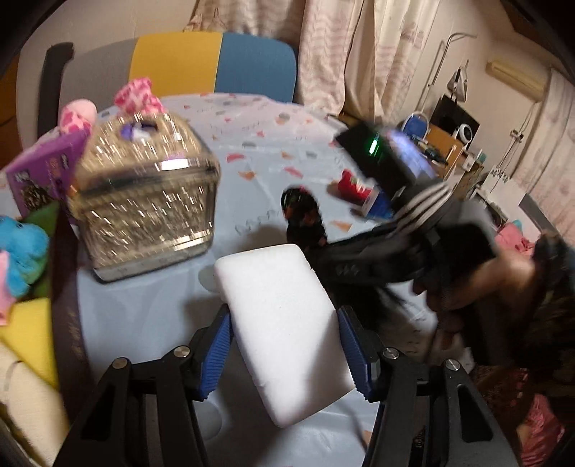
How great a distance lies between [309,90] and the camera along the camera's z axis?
0.873 meters

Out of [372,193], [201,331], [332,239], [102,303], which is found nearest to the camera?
[201,331]

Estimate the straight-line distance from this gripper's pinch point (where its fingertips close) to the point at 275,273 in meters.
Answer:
0.023

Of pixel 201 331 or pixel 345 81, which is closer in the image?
pixel 201 331

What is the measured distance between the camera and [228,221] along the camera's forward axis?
0.819 feet

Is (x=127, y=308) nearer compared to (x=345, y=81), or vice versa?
(x=127, y=308)

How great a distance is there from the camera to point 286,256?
13.5 centimetres

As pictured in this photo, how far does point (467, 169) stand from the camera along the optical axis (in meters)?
1.531

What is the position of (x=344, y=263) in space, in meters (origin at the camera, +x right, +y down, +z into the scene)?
(0.039, 0.008, 0.142)

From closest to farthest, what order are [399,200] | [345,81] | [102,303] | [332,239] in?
1. [399,200]
2. [102,303]
3. [332,239]
4. [345,81]

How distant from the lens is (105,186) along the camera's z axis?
10.2 centimetres

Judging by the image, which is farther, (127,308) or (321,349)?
(127,308)

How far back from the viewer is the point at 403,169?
0.353 ft

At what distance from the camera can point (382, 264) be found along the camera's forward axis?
4.82 inches

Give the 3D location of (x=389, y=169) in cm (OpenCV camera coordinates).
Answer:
(6.1, -4.8, 11.3)

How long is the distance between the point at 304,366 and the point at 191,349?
2.17 inches

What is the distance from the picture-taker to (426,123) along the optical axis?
149.6cm

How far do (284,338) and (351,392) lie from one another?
94 mm

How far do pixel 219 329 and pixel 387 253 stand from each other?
0.328 ft

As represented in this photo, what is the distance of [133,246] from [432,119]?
254.8cm

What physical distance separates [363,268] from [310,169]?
32.5 centimetres

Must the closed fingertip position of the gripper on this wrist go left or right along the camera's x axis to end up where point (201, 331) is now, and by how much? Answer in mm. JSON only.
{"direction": "left", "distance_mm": 38}

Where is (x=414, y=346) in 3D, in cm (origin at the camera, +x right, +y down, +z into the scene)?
(13.2, 9.8, 18.3)

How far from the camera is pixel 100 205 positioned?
10.6 cm

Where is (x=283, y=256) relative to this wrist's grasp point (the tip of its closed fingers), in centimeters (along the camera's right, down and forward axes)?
(-0.1, -3.2, 0.4)

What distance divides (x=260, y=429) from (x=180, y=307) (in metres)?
0.112

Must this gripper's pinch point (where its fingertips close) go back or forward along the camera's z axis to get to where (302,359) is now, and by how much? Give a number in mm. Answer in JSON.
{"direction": "back", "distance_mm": 30}
